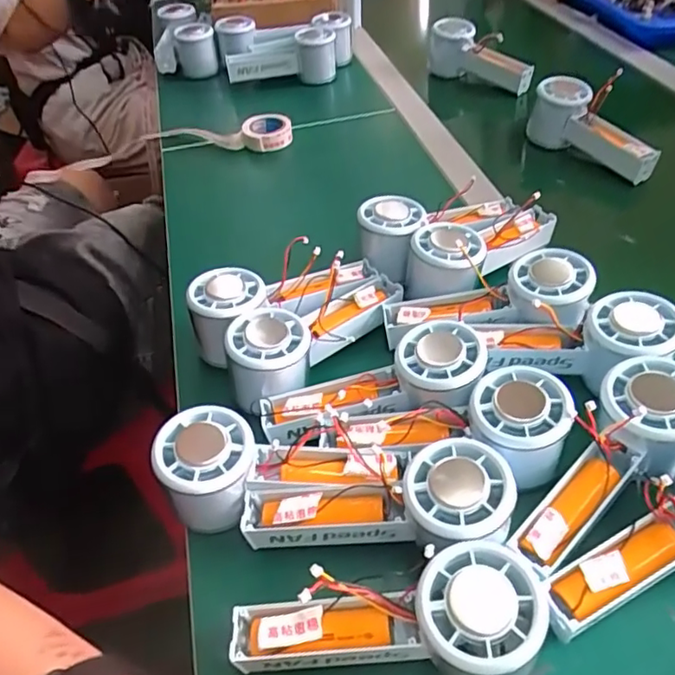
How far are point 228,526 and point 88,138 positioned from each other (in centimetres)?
114.6

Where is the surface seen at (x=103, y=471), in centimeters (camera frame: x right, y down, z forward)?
(-29.7, 17.0, 73.6)

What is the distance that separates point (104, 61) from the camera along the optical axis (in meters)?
1.236

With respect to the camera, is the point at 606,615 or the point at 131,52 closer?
the point at 606,615

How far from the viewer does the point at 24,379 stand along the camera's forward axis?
0.510 meters

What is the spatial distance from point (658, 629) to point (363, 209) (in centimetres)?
34.4

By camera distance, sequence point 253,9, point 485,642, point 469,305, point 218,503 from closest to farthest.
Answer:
point 485,642, point 218,503, point 469,305, point 253,9

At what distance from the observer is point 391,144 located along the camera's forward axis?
699mm

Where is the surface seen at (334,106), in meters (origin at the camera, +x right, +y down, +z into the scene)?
(-0.005, -0.347, 0.873)

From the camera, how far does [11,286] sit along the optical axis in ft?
1.695

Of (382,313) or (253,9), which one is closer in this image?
(382,313)

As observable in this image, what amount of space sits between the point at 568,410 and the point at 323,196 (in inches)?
17.20

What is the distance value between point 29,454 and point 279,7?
0.672 m

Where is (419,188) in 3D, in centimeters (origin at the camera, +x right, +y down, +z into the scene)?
(10.0, -18.2, 70.7)

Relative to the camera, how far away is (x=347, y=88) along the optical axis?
85.8 centimetres

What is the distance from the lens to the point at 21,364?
1.657 ft

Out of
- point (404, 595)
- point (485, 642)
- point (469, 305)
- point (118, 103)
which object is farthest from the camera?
point (118, 103)

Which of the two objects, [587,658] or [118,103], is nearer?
[587,658]

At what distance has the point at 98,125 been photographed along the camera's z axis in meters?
1.232

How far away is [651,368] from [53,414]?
0.492m

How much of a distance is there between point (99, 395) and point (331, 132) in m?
0.408

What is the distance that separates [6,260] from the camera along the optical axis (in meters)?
0.551

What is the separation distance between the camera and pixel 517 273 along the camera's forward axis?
1.374 feet
